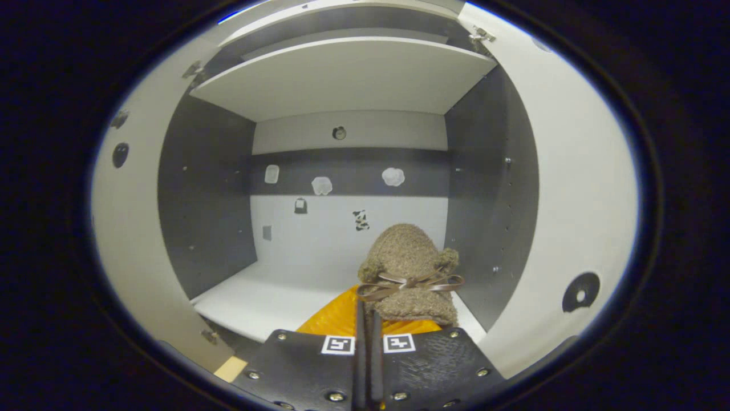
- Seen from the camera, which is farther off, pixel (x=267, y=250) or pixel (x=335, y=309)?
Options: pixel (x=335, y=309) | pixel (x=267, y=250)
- pixel (x=267, y=250)
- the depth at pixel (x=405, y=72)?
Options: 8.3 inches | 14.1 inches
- 8.3 inches
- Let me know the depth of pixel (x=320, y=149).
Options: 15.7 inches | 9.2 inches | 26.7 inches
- 15.7 inches
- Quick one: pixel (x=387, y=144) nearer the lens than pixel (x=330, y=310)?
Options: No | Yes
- No
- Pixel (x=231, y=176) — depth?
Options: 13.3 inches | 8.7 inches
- 13.3 inches
